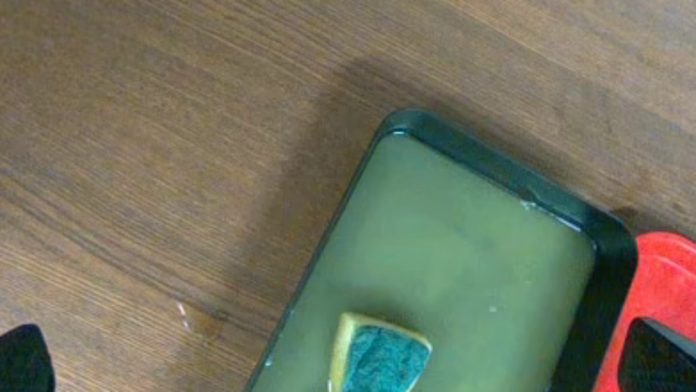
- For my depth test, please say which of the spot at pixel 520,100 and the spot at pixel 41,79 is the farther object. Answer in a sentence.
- Between the spot at pixel 520,100 and the spot at pixel 41,79, the one lying at greater depth is the spot at pixel 520,100.
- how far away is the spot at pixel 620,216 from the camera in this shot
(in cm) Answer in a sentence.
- The distance between the camera and the spot at pixel 620,216 comes out to 42.4 centimeters.
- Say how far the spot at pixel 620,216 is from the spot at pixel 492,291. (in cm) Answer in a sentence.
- The spot at pixel 492,291 lies at a distance from the spot at pixel 620,216 of about 11.7 centimeters.
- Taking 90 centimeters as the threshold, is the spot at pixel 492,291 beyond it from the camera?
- no
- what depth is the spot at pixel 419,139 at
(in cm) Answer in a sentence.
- The spot at pixel 419,139 is at a depth of 39.6 centimeters.
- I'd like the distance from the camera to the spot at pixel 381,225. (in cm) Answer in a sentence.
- The distance from the camera to the spot at pixel 381,225 is 38.5 centimeters.
